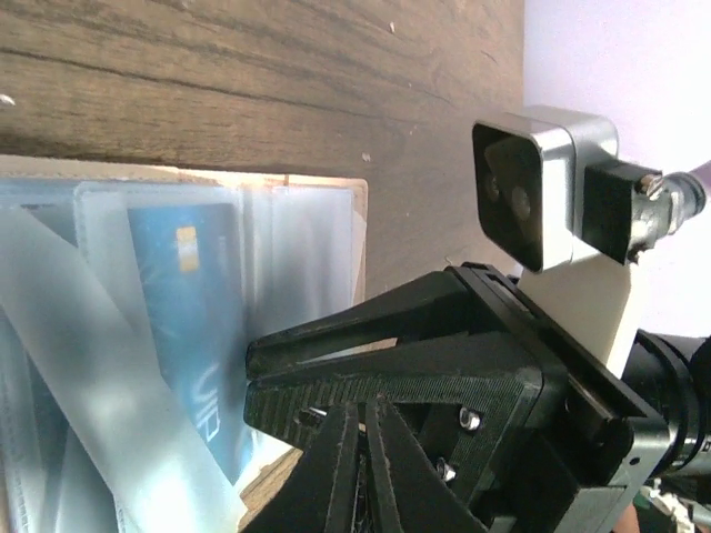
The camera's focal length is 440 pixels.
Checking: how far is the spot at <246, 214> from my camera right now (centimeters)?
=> It's roughly 14.0cm from the lens.
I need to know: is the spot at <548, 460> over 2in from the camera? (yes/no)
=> yes
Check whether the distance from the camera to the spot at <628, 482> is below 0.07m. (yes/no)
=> no
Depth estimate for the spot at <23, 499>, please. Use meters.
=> About 0.085m.
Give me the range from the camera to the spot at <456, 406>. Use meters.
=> 0.127m, roughly.
